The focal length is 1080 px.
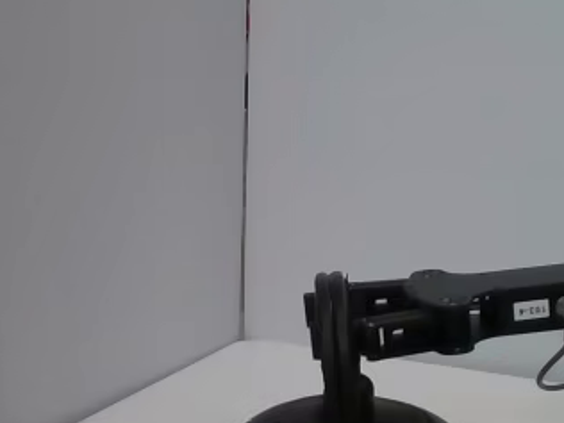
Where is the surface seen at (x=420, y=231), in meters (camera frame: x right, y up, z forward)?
(0.114, -0.016, 0.895)

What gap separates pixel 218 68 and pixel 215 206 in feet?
0.36

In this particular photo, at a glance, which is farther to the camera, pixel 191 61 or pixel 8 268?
pixel 191 61

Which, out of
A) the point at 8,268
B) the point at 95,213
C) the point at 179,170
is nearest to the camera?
the point at 8,268

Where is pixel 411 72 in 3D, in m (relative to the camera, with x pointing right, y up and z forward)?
(0.104, 0.112, 0.877)

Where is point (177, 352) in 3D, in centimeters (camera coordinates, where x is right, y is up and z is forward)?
(-8.4, -11.3, 87.4)

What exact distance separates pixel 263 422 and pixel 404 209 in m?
0.43

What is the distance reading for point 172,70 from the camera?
0.82 m

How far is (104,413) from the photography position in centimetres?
77.6

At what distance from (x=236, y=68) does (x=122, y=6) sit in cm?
17.2

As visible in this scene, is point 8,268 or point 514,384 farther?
point 514,384

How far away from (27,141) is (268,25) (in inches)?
11.79

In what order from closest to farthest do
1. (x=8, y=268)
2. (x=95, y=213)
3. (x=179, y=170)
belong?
(x=8, y=268)
(x=95, y=213)
(x=179, y=170)

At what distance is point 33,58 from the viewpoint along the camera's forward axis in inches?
26.83

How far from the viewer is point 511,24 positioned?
83.9 centimetres

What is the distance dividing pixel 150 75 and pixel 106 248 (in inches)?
5.13

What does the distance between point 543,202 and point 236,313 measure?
0.940ft

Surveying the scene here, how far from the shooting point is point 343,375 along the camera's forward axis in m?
0.48

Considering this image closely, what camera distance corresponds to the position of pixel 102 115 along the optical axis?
750 millimetres

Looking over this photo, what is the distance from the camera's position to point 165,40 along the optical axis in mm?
810

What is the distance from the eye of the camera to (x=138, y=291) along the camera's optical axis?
2.661 ft

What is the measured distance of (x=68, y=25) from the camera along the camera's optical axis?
70.9 centimetres
